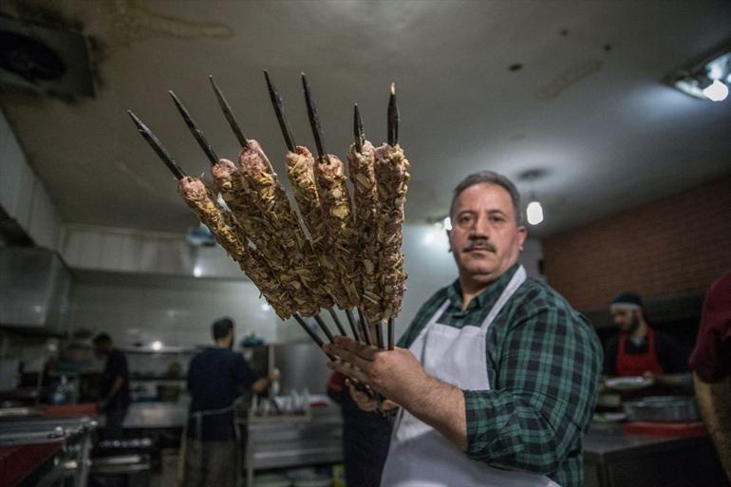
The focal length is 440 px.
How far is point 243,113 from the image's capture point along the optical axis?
3.02 m

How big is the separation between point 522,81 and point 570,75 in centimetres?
28

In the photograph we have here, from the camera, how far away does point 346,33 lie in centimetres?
237

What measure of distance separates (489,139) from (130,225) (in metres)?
4.26

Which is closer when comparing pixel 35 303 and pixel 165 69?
pixel 165 69

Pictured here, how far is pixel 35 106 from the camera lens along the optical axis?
2977 mm

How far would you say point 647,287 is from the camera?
4402 millimetres

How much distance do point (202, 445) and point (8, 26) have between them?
3028mm

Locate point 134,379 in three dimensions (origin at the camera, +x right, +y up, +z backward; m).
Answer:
(-3.10, -1.82, -5.92)

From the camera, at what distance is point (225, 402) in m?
3.55

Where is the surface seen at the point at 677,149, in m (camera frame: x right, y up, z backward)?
(2.31, 0.70, -3.27)

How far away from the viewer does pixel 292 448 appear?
3102 millimetres

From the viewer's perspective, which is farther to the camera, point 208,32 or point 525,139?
point 525,139

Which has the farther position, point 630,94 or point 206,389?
point 206,389

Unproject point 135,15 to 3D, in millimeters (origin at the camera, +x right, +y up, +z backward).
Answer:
(-1165, 1153, -2230)

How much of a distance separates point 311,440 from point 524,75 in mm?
2859

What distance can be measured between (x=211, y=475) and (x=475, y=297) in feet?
10.1

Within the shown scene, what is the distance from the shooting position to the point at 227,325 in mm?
3758

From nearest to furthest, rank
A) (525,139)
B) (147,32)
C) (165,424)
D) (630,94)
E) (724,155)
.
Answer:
1. (724,155)
2. (147,32)
3. (630,94)
4. (525,139)
5. (165,424)

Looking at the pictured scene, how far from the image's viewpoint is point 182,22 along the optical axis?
2.28 metres

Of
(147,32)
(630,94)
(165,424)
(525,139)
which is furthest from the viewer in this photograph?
(165,424)

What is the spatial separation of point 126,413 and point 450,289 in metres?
5.02

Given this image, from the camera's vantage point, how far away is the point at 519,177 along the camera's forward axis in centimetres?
410
